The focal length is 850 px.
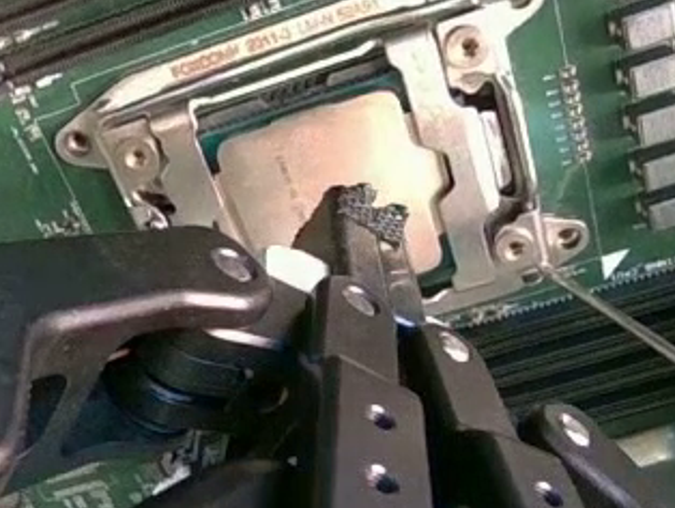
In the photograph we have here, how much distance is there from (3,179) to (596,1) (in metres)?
0.127

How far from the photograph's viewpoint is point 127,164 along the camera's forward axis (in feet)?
0.569

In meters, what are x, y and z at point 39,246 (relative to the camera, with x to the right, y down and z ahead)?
(-0.034, -0.001, 0.095)

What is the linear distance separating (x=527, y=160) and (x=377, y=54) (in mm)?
37

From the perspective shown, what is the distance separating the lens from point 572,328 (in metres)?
0.205

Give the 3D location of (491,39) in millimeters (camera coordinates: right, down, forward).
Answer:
(29, -41, 168)

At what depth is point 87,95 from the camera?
17.3cm

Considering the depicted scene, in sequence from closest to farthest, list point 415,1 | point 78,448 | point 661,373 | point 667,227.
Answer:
1. point 78,448
2. point 415,1
3. point 667,227
4. point 661,373

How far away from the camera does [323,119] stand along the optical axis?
170 millimetres

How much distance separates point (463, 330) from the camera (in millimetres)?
204

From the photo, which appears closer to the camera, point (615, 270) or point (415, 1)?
point (415, 1)

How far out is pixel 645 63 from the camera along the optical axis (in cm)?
17.0

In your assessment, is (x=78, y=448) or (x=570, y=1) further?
(x=570, y=1)

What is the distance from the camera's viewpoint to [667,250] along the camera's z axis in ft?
0.652

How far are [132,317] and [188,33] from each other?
8.8 centimetres

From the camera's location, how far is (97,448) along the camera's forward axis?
10.0 centimetres

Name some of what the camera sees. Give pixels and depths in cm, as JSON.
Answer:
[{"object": "cpu cover", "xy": [461, 54], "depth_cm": 16.8}, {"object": "chip", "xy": [282, 162], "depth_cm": 17.4}]

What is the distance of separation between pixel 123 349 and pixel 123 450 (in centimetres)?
1.3
